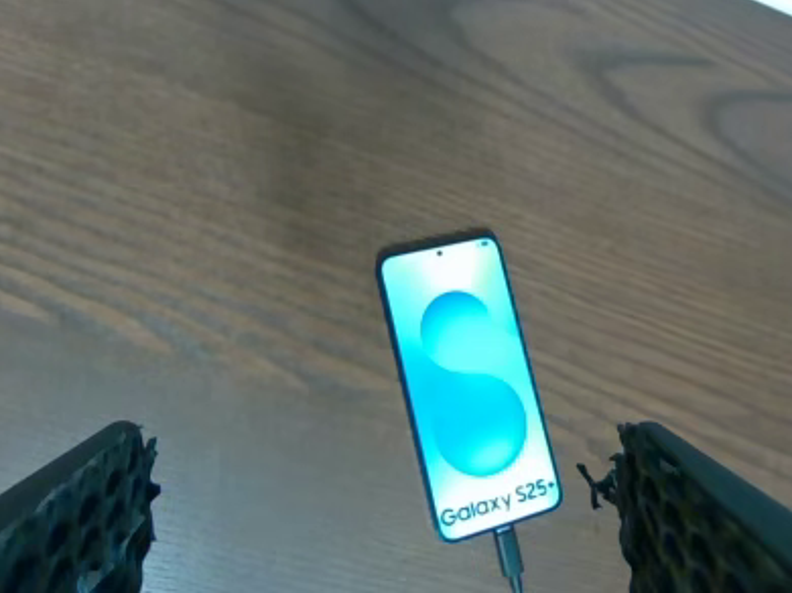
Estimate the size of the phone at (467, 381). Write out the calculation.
True size ≈ 16.0 cm
Edges: (435, 238), (501, 525)
Size in the image = √((501 - 435)² + (525 - 238)²) = 294 px
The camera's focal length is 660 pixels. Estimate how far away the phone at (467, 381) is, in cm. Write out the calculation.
Depth = focal length · true size / size in the image = 660 · 16.0 / 294 = 35.9 cm
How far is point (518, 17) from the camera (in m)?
0.43
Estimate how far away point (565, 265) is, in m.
0.40
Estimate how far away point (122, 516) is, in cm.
9.4
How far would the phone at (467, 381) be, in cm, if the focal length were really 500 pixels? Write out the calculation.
Depth = focal length · true size / size in the image = 500 · 16.0 / 294 = 27.2 cm
